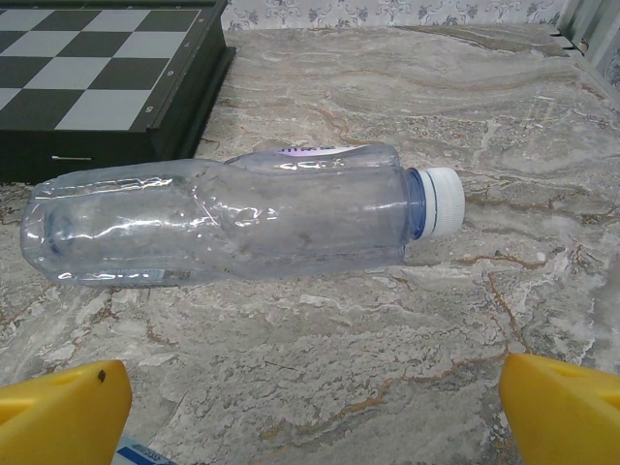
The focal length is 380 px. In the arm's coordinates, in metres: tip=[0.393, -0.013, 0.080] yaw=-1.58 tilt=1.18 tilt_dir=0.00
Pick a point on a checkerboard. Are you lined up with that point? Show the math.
Checkerboard: pixel (84, 70)
Where the gripper would land, going straight down: (318, 440)
Gap right in the image ≈ -0.145 m
Gap up in the image ≈ 0.204 m
Image right, in the arm's axes = (cos(yaw), sin(yaw)) = (cos(-1.58), sin(-1.58)) = (-0.009, -1.000)
Image up, in the arm's axes = (-sin(yaw), cos(yaw)) = (1.000, -0.009)
Move = gap right · image right + gap up · image up = -0.145 · (-0.009, -1.000) + 0.204 · (1.000, -0.009) = (0.205, 0.143) m
Goal = tip + move = (0.393, -0.013) + (0.205, 0.143) = (0.598, 0.130) m
Distance to move = √(0.205² + 0.143²) = 0.250 m
Lined up (within 0.02 m)? 0.250 ≥ 0.02, so no
